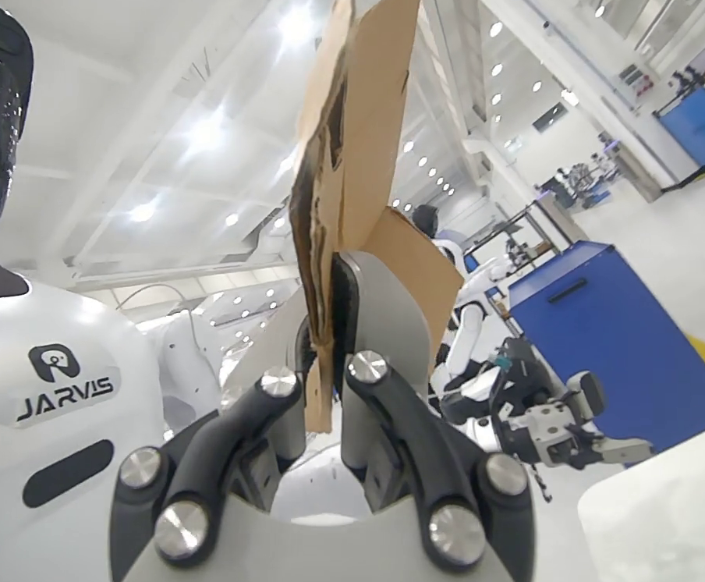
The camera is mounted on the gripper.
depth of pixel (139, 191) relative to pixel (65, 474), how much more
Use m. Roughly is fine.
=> 4.5m.
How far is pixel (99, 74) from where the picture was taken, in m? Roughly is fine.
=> 3.5m.
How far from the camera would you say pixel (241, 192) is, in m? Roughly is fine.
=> 6.0m.
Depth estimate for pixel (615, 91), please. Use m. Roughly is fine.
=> 4.5m.
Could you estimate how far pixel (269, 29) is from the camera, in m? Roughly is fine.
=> 4.2m.
